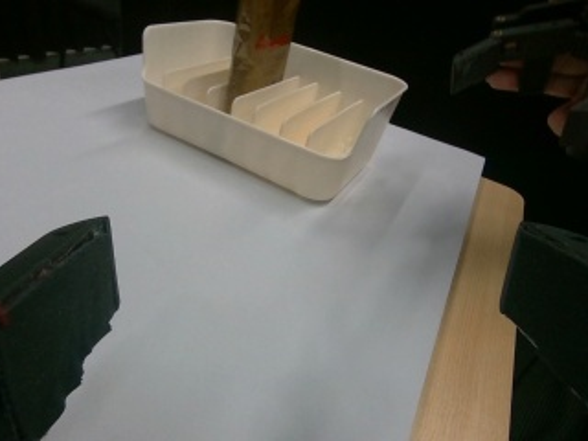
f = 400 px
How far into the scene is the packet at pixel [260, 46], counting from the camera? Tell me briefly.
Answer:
It's 13.5 in away.
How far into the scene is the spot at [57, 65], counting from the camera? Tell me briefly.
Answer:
It's 84.7 in away.
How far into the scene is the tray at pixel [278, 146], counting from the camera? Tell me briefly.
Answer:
It's 13.1 in away.
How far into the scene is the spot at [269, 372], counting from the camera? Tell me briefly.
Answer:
It's 8.4 in away.
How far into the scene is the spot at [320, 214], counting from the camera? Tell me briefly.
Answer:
It's 13.5 in away.
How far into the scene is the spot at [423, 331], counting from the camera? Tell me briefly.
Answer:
It's 10.3 in away.
